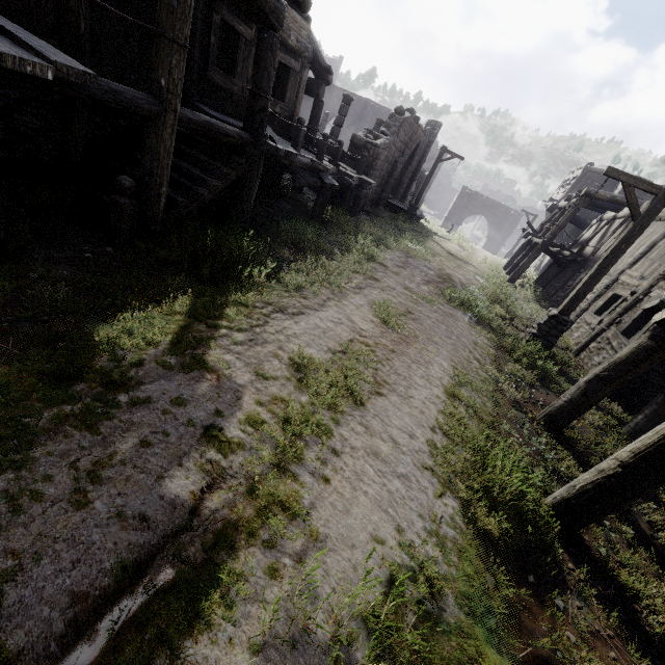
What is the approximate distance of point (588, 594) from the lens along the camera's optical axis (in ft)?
12.0

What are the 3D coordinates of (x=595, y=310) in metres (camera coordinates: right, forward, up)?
(9.52, 12.02, 0.81)

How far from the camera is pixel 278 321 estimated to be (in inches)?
203

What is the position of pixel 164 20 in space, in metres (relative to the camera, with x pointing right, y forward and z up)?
(-2.29, 4.54, 4.26)

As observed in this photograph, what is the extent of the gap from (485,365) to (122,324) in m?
6.82

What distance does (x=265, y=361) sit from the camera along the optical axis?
14.1ft

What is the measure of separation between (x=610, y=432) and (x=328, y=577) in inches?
293

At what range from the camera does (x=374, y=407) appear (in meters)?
4.39

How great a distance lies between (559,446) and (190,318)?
6341 millimetres

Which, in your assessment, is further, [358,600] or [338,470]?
[338,470]

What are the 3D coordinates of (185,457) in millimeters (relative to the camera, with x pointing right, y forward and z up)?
(-1276, 2885, -1086)

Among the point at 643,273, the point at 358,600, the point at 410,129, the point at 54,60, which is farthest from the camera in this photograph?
the point at 410,129

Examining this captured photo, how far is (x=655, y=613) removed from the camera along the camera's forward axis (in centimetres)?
379

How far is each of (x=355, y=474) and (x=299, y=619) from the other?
1.33 meters

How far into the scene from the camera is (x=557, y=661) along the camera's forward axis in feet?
9.71

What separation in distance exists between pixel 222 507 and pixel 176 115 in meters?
5.64

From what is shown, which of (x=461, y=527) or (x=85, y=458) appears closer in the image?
(x=85, y=458)

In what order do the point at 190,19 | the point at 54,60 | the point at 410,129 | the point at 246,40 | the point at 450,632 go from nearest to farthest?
the point at 450,632 → the point at 54,60 → the point at 190,19 → the point at 246,40 → the point at 410,129

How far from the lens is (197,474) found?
2.82 m

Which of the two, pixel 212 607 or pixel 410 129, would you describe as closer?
pixel 212 607

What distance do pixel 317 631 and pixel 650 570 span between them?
4.82 m

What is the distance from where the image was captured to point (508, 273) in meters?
20.0

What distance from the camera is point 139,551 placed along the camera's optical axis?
2.26 m
